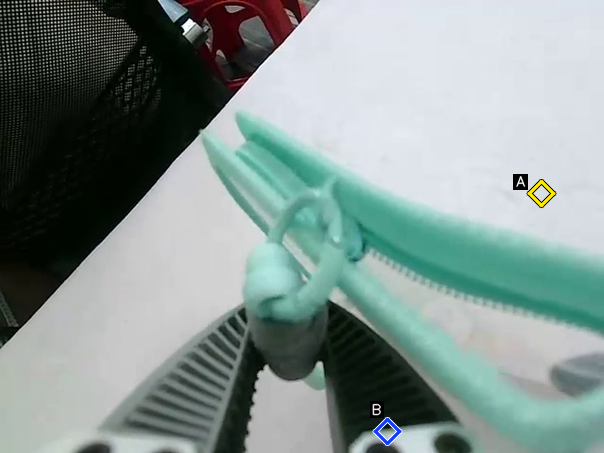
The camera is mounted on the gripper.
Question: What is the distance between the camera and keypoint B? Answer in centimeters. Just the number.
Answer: 7.9

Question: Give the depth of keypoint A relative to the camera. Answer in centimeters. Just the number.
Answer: 29.5

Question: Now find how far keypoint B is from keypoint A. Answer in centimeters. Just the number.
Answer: 27.0

